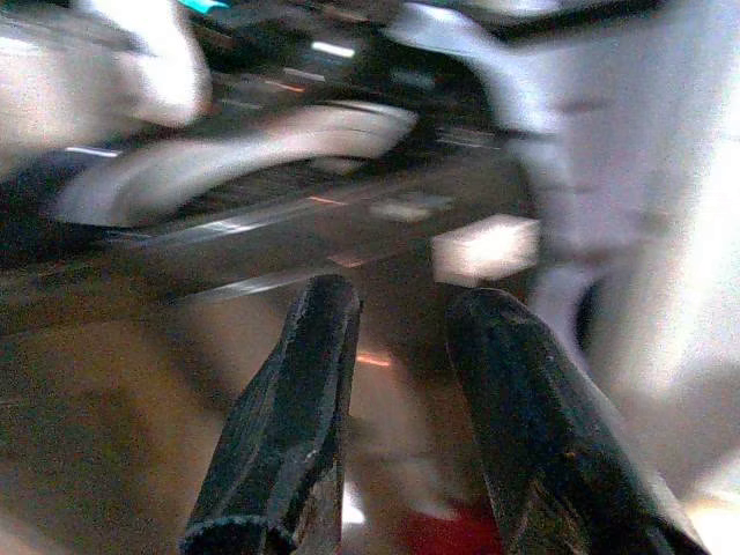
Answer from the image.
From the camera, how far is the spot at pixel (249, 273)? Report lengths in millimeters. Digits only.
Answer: 336
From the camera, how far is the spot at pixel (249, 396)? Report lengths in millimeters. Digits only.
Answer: 66
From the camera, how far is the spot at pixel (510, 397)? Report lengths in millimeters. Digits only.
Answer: 65
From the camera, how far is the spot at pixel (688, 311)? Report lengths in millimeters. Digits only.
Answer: 316
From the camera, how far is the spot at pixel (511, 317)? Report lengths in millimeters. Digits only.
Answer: 79
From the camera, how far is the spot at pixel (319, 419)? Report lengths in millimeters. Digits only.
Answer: 60
